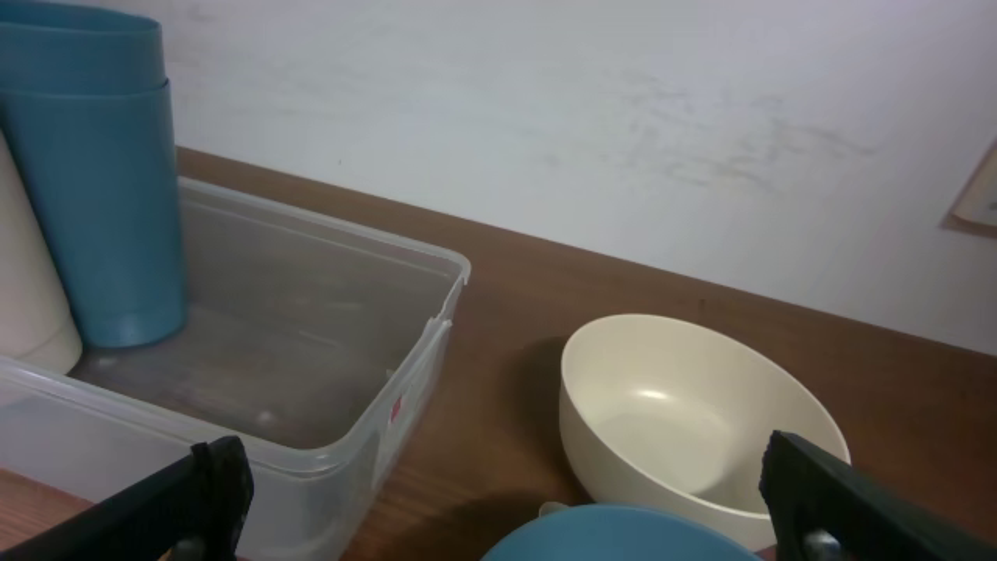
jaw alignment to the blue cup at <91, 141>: 8 inches to the left and 1 inch up.
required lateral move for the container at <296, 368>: Left.
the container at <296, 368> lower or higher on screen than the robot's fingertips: Higher.
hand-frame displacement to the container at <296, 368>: Shift 6 inches to the left, 5 inches down and 9 inches forward.
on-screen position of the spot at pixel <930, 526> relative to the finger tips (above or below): Below.
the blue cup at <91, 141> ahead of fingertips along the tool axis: 8 inches.
